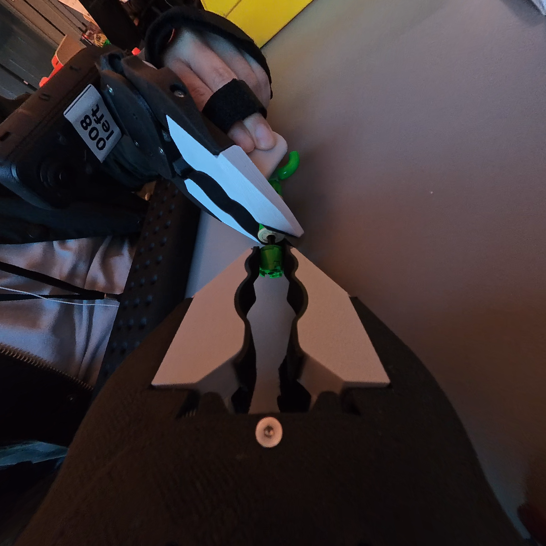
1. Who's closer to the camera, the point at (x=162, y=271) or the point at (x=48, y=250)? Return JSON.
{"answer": "point at (x=162, y=271)"}
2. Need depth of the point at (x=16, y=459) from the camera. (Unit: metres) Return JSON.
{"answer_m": 0.247}
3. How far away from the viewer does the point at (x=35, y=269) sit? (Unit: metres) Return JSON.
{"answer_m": 0.280}
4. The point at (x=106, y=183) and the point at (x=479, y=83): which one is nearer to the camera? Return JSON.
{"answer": "point at (x=479, y=83)"}
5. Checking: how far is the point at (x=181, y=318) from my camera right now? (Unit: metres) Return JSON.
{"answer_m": 0.086}
